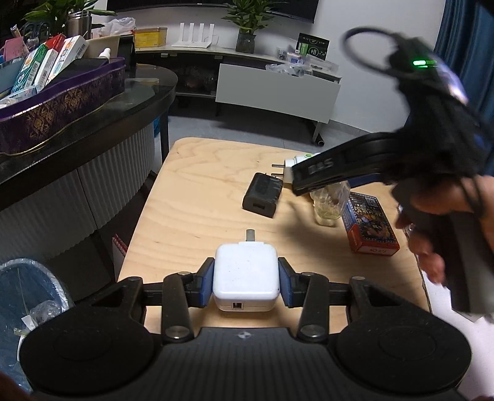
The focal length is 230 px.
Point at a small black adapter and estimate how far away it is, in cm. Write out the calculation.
Position in the image: (263, 194)
Endpoints: (247, 189), (278, 199)
Apparent span = sqrt((278 - 247)^2 + (199 - 189)^2) = 33 px
True span ≈ 3.3 cm
Depth = focal length * true span / apparent span = 230 * 3.3 / 33 = 23.0 cm
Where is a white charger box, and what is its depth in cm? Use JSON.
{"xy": [246, 279], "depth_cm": 12.7}
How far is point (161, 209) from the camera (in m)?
0.23
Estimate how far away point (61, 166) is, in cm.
18.8
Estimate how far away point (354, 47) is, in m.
1.13
